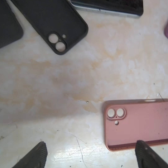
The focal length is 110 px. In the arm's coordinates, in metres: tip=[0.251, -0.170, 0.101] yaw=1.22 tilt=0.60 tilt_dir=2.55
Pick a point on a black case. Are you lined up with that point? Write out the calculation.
Black case: pixel (51, 23)
Where the gripper would land, going straight down: (80, 126)
Error right in the image ≈ -0.052 m
Error up in the image ≈ 0.166 m
Image right, in the arm's axes = (cos(yaw), sin(yaw)) = (cos(1.22), sin(1.22)) = (0.344, 0.939)
Image up, in the arm's axes = (-sin(yaw), cos(yaw)) = (-0.939, 0.344)
Move = error right * image right + error up * image up = -0.052 * (0.344, 0.939) + 0.166 * (-0.939, 0.344) = (-0.174, 0.008) m
New position = tip + move = (0.251, -0.170) + (-0.174, 0.008) = (0.077, -0.162) m
Length of the move = sqrt((-0.174)^2 + 0.008^2) = 0.174 m
Lined up (within 0.02 m)? 0.174 >= 0.02, so no
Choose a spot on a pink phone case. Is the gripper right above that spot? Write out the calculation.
Pink phone case: pixel (140, 127)
Where the gripper would land, going straight down: (80, 126)
Error right in the image ≈ 0.112 m
Error up in the image ≈ -0.007 m
Image right, in the arm's axes = (cos(yaw), sin(yaw)) = (cos(1.22), sin(1.22)) = (0.344, 0.939)
Image up, in the arm's axes = (-sin(yaw), cos(yaw)) = (-0.939, 0.344)
Move = error right * image right + error up * image up = 0.112 * (0.344, 0.939) + (-0.007) * (-0.939, 0.344) = (0.045, 0.103) m
New position = tip + move = (0.251, -0.170) + (0.045, 0.103) = (0.296, -0.067) m
Length of the move = sqrt(0.045^2 + 0.103^2) = 0.112 m
Lined up (within 0.02 m)? 0.112 >= 0.02, so no
